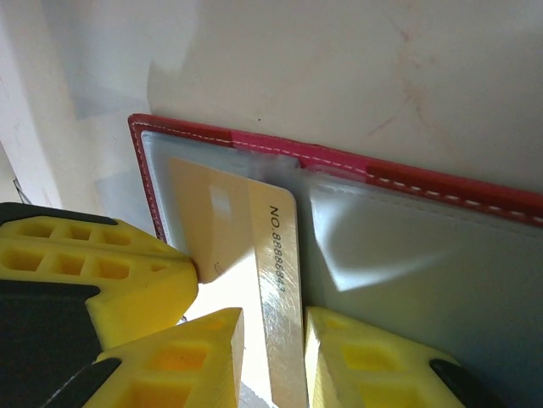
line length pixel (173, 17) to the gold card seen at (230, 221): 58 millimetres
